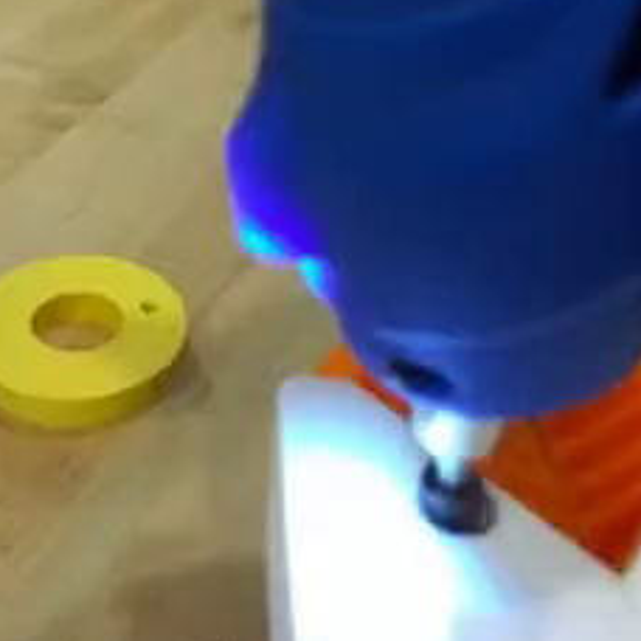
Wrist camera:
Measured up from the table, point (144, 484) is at 0.000 m.
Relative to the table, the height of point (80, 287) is 0.015 m.
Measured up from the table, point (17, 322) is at 0.015 m.
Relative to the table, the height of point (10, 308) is 0.016 m.
